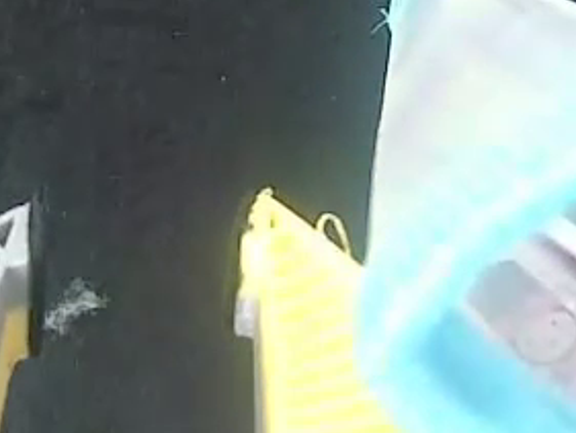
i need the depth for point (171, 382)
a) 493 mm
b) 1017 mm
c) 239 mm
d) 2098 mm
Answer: c)
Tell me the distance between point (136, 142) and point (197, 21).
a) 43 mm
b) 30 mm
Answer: a)
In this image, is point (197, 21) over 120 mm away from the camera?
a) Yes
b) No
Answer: a)
